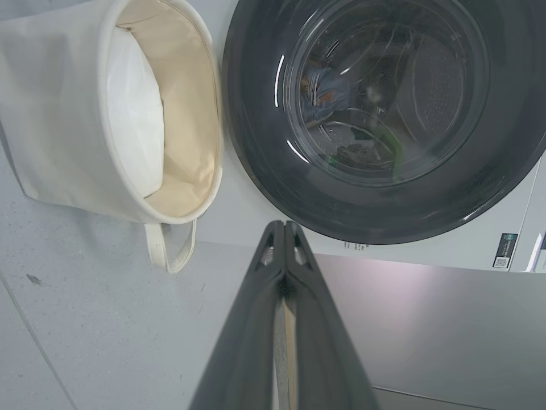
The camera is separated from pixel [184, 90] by 366 millimetres.
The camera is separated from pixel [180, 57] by 340 millimetres.
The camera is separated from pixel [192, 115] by 382 millimetres.
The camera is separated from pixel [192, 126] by 388 millimetres.
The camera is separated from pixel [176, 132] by 389 millimetres.
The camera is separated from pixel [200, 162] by 402 millimetres.
